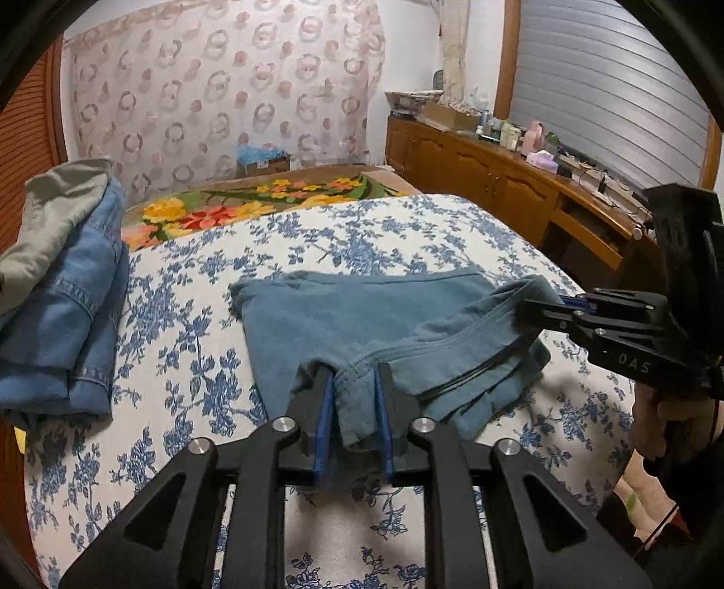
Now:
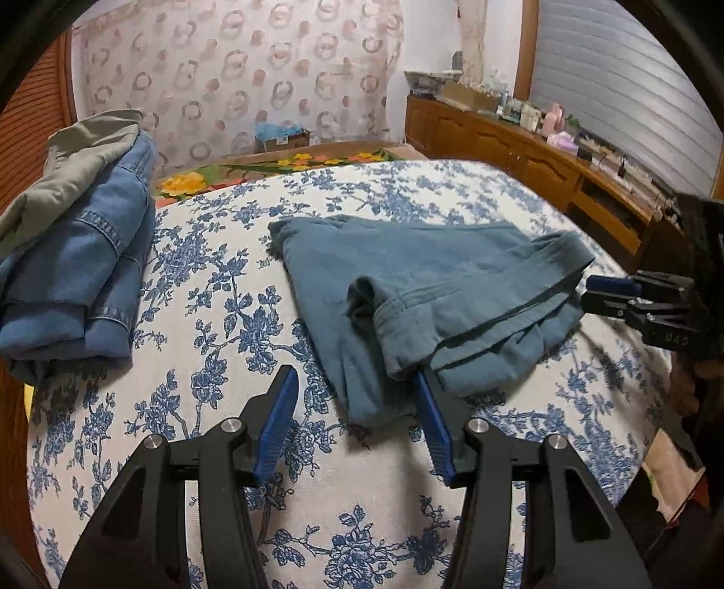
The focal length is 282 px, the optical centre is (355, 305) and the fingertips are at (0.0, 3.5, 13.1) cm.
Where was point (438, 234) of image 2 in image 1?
[396, 288]
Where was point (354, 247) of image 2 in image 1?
[310, 310]
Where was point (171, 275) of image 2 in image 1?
[143, 331]
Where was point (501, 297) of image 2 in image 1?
[453, 362]
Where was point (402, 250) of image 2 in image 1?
[358, 310]
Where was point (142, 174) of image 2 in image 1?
[110, 231]
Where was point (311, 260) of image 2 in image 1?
[266, 327]
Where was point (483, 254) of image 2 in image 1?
[440, 311]
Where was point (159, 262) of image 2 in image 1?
[132, 315]
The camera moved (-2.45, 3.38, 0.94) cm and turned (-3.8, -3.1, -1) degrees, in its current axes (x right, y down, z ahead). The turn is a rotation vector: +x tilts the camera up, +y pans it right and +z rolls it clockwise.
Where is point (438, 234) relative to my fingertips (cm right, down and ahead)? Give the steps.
Same point in image 1: (396, 288)
Lens distortion: too large to triangulate
Depth by eye ≈ 24.2 cm
Right of the camera ≈ 7.6 cm
Down from the camera ≈ -6.4 cm
From the fingertips = (right, down, depth) - fingertips = (7.6, -6.4, 24.2) - (0.0, 3.5, 13.1) = (7.6, -9.9, 11.1) cm
Between the fingers? no
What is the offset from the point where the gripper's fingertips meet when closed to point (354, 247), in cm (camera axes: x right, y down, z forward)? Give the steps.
Same point in image 1: (310, 310)
Lens distortion: small
Without the rotation = (310, 310) rotated by (3.8, 3.1, 1) degrees = (326, 291)
Parallax in y = 291 - 247 = 44 px
Pixels from centre = 291 - 305 = -14 px
Depth = (focal length * move down - pixels from centre * move ahead) / parallax = (282 * 3.38 - (-14) * 0.94) / 44 = (953.16 - (-13.16)) / 44 = 966.32 / 44 = 22.0 cm
Right of the camera = (x - centre x) * depth / focal length = (354 - 355) * 22.0 / 282 = -0.1 cm
Down from the camera = (y - centre y) * depth / focal length = (247 - 305) * 22.0 / 282 = -4.5 cm
From the fingertips = (right, down, depth) - fingertips = (-0.1, -4.5, 22.0) - (0.0, 3.5, 13.1) = (-0.1, -8.0, 8.9) cm
Between the fingers? no
